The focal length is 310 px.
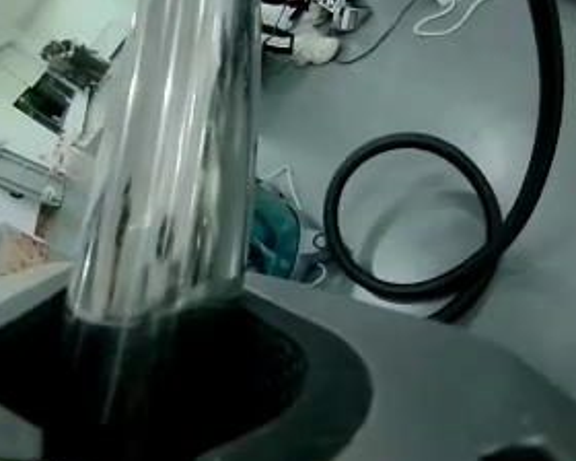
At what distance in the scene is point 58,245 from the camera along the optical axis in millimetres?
2261

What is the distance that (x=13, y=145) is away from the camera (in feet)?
9.12

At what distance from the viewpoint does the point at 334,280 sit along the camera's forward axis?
3.063 feet

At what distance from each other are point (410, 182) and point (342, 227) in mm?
221

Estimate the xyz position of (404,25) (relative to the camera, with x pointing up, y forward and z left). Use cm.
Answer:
(69.5, 107.3, -49.5)

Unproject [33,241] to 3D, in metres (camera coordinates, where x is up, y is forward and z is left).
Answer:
(-0.273, 2.265, 2.195)

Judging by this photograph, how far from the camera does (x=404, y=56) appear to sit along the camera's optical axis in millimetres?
1041

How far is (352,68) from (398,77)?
21.1 cm

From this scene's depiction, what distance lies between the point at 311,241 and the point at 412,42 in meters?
0.77

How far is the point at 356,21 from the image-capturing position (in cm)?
119.3

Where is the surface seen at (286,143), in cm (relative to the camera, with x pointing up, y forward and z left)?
(33.4, 124.7, -0.8)

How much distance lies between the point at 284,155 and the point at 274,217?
0.46 metres

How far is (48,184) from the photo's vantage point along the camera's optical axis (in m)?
2.80

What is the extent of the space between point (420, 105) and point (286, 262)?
0.60 m

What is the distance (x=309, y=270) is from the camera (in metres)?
0.96

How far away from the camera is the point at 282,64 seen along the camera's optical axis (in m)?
1.46

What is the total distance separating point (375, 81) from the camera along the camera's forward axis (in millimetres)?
1084
